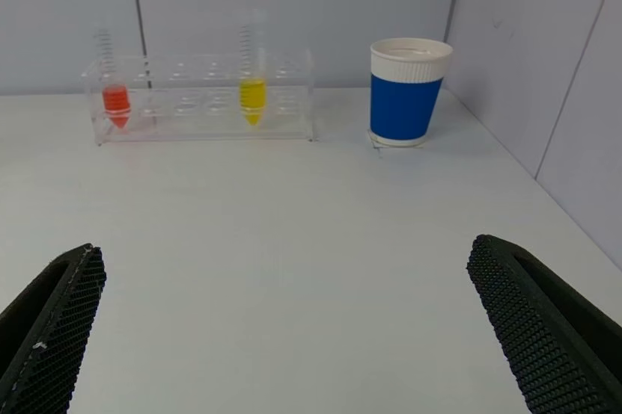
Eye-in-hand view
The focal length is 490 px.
the cup at pixel <410, 58> measured width: 64 mm.
the cup at pixel <410, 58> actual length: 110 mm.
